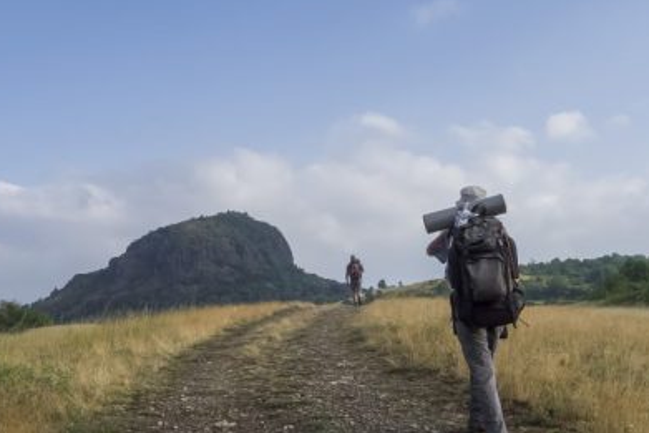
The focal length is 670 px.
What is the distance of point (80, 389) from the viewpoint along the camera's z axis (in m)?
8.47

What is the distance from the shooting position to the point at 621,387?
8.17 m

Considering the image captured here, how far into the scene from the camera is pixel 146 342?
1329cm

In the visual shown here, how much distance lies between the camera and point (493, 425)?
6190 mm

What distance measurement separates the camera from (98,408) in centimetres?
799

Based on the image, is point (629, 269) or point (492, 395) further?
point (629, 269)

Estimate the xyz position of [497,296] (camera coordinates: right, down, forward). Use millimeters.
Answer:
(1632, 760, 6271)

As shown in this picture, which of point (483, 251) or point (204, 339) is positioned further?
point (204, 339)

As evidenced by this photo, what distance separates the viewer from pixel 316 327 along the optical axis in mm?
18868

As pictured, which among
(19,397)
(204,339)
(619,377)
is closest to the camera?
(19,397)

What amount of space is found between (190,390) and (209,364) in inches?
99.2

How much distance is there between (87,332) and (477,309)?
1071 cm

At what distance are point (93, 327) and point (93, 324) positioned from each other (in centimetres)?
221

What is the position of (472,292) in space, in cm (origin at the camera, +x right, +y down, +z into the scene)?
(141, 74, 635)

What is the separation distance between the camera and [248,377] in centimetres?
1052

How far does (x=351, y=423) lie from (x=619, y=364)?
5.05m

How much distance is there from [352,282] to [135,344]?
1691cm

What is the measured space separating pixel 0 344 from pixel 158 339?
3.31 meters

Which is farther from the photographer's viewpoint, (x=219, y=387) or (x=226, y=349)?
(x=226, y=349)

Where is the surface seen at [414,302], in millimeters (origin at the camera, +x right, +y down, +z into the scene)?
(3250, 3155, 24039)

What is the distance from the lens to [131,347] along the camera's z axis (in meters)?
12.5

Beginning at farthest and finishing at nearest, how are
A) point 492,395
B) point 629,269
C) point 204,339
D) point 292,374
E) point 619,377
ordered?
point 629,269 → point 204,339 → point 292,374 → point 619,377 → point 492,395

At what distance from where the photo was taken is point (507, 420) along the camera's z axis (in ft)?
25.4
